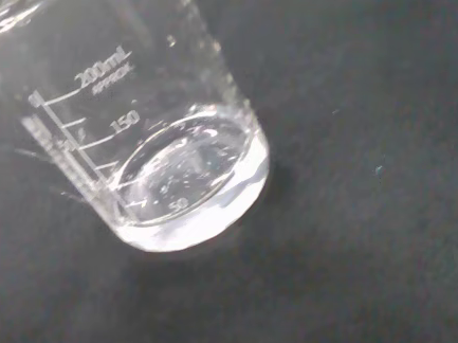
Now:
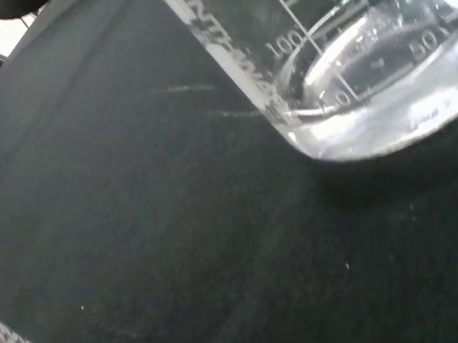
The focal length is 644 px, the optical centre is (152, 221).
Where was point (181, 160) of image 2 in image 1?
[25, 225]
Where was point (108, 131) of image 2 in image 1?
out of view
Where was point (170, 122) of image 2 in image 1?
[19, 185]
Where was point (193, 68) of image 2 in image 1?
hidden
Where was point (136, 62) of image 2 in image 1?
out of view
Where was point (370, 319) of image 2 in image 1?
out of view
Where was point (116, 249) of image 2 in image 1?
out of view
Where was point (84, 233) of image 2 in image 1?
out of view
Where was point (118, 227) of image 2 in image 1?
out of view
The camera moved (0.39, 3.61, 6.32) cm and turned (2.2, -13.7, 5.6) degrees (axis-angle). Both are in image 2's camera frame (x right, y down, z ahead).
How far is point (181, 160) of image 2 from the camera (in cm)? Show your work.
Same point in image 1: (25, 225)
Lens distortion: small
Without the rotation = (25, 225) rotated by (-2.2, 13.7, -5.6) degrees = (183, 254)
Shift in y = 254 - 160 = 94 px
Pixels from centre = 254 - 221 = 33 px
Depth = (focal length * move down - pixels from centre * move ahead) / shift = (644 * 3.61 - 33 * 6.32) / 94 = (2324.84 - 208.56) / 94 = 2116.28 / 94 = 22.5 cm
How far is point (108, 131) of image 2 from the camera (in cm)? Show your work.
Same point in image 1: out of view, so can't triangulate
Estimated depth ≈ 29.7 cm
